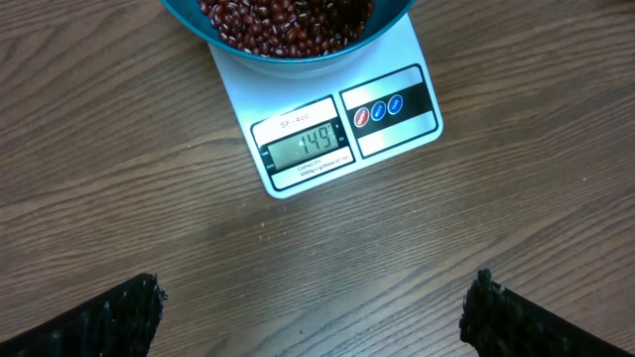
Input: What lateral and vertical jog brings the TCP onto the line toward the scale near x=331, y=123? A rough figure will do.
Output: Right: 1 cm, then up: 0 cm.
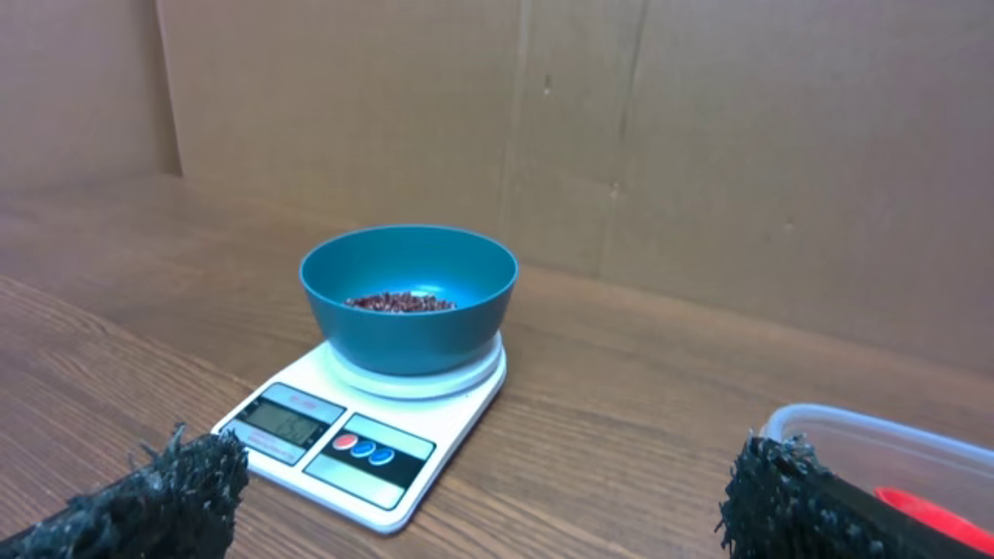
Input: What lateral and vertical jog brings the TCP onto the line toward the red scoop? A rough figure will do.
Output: Right: 26 cm, then down: 17 cm.
